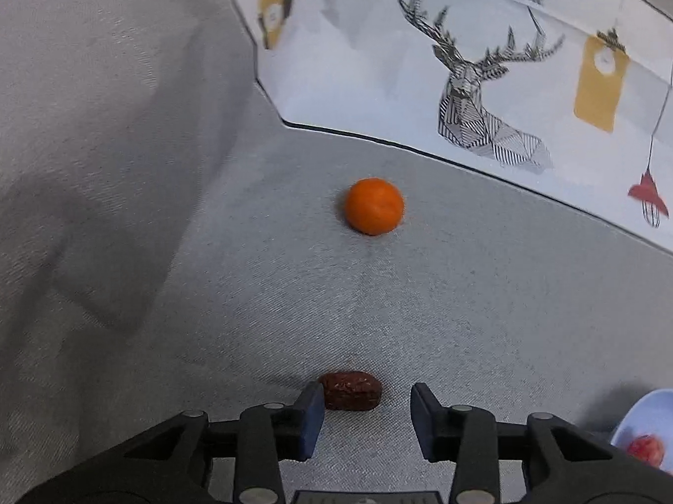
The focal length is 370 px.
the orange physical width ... 3.7 cm
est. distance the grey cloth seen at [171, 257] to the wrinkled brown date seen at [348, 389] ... 12.9 cm
